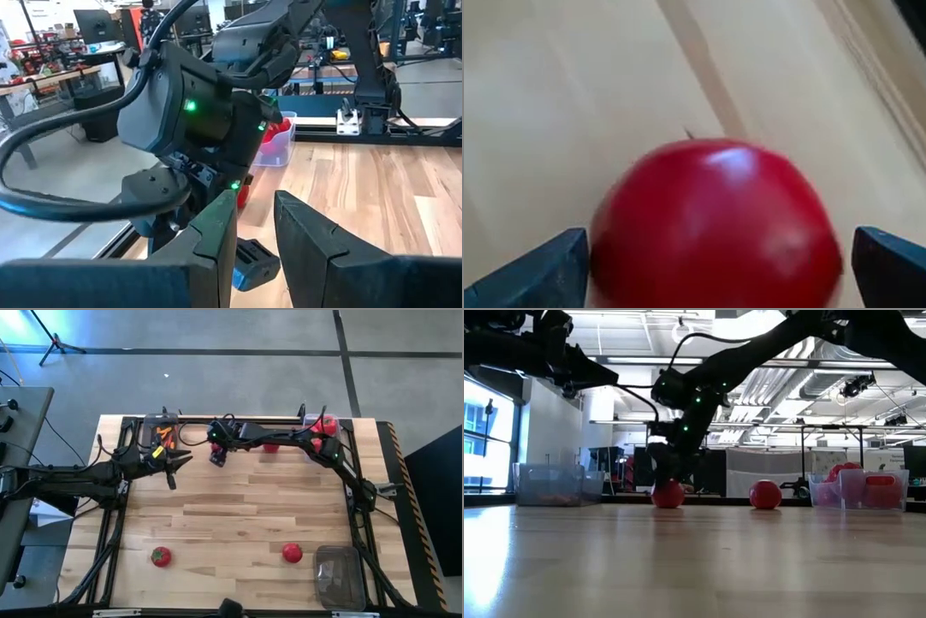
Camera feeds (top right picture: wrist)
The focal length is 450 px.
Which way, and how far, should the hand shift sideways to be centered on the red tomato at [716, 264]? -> left by 0.004 meters
